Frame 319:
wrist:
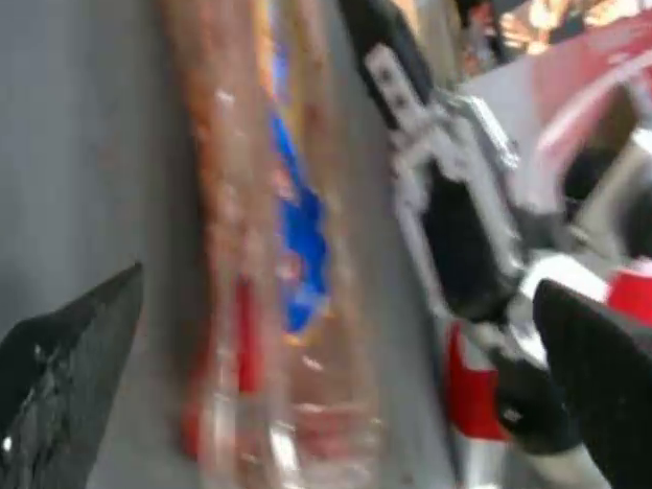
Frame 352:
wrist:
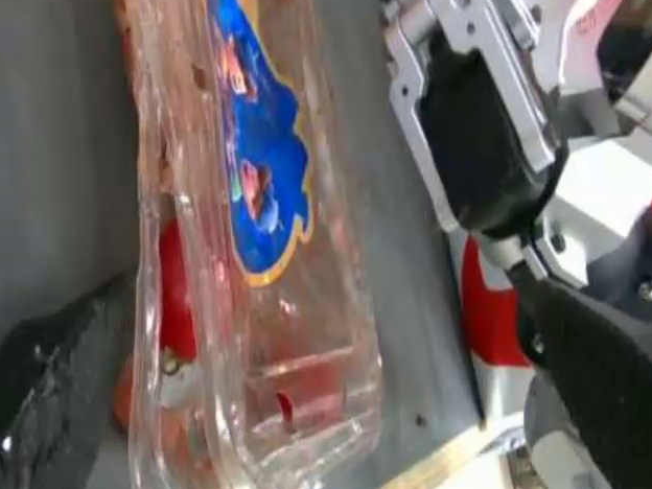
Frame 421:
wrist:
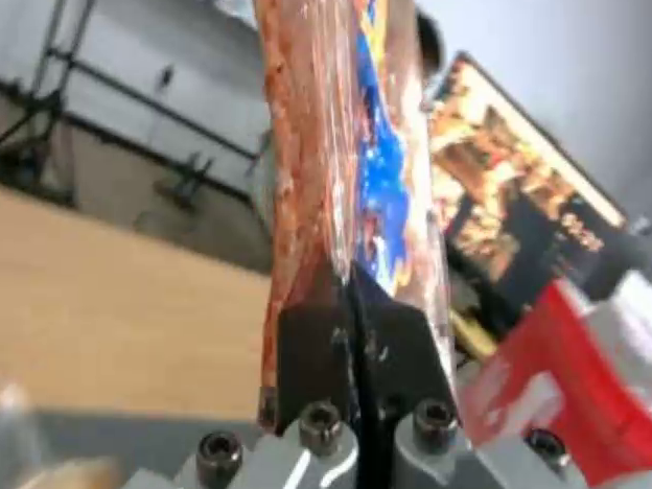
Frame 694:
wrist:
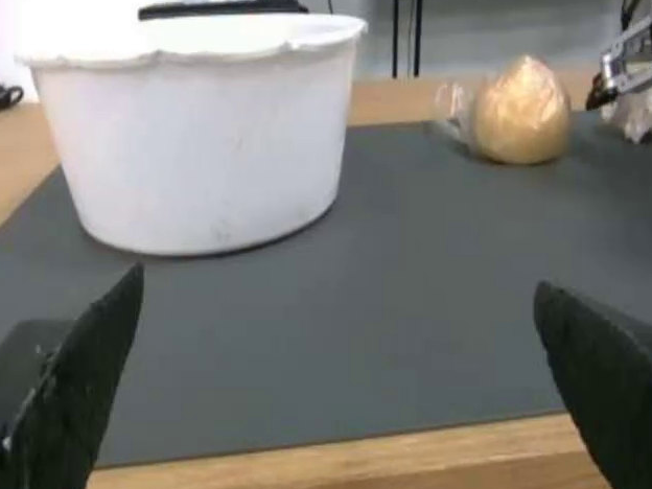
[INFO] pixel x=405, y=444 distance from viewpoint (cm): 18.5
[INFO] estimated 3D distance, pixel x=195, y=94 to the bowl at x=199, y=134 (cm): 1.6
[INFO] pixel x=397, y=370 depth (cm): 21.5
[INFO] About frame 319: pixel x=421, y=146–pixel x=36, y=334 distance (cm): 14.9
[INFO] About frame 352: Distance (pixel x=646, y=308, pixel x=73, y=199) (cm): 18.9
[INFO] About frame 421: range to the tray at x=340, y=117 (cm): 15.0
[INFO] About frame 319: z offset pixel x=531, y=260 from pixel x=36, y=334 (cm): 10.9
